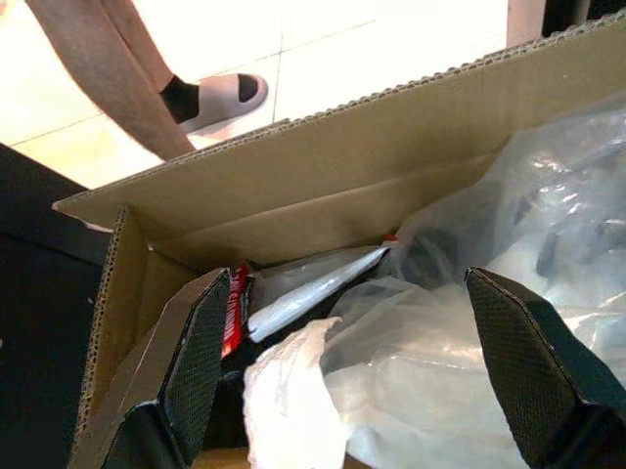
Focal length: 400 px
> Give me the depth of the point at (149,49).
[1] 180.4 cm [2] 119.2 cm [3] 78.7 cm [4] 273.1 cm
3
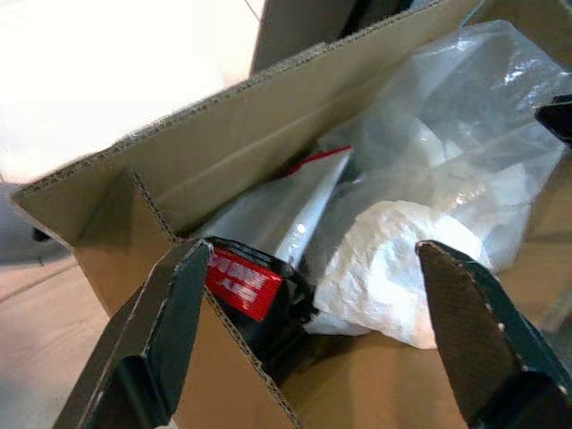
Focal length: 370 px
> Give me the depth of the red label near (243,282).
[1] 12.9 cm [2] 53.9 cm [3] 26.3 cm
3
